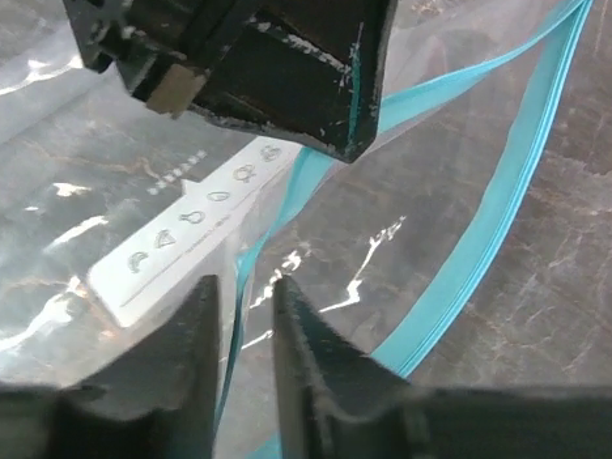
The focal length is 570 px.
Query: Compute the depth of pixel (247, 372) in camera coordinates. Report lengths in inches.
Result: Pixel (247, 372) sits about 9.4 in away.
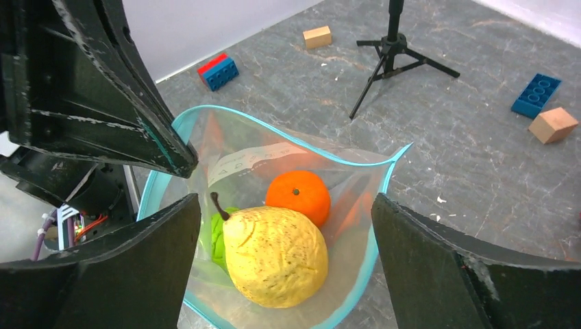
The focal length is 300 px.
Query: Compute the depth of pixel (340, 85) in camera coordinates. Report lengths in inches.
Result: Pixel (340, 85) sits about 20.0 in away.
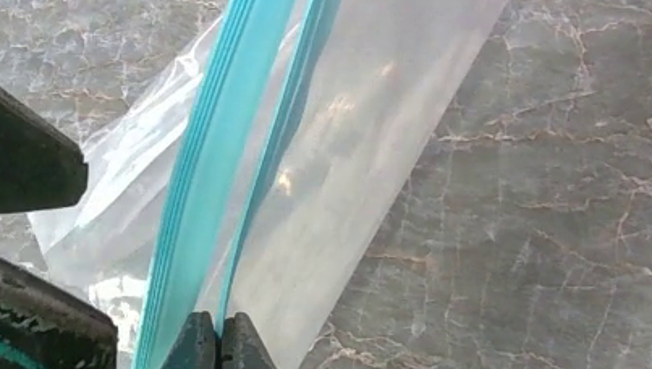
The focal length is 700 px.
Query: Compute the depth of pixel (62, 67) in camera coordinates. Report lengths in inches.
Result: Pixel (62, 67) sits about 14.0 in away.
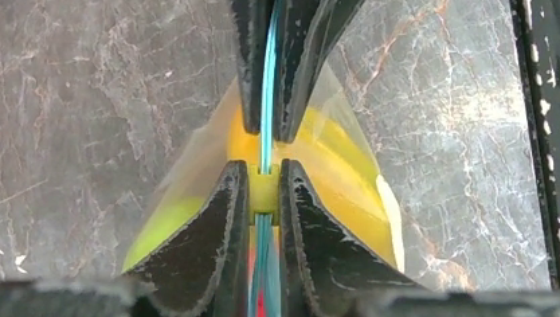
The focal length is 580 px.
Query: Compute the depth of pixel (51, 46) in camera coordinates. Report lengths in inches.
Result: Pixel (51, 46) sits about 16.1 in away.
